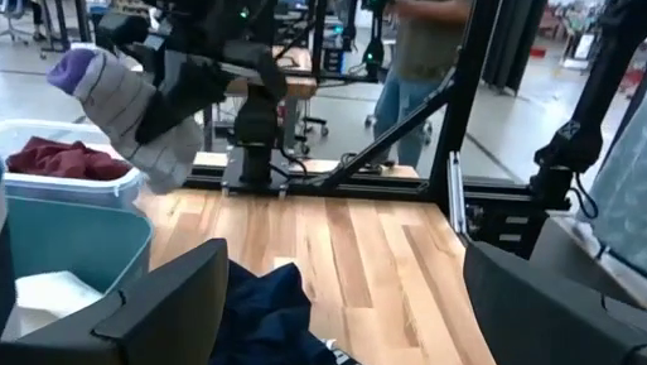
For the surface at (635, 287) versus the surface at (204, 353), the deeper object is the surface at (635, 287).
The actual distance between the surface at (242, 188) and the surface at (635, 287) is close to 330.4 centimeters.
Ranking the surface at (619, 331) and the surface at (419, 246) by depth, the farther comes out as the surface at (419, 246).
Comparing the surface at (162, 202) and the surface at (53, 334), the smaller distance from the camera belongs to the surface at (53, 334).
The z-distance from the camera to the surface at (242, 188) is 83.7 centimeters.
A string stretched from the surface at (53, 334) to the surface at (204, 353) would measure 3.6 centimeters.
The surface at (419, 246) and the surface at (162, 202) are 49.5 centimeters apart.
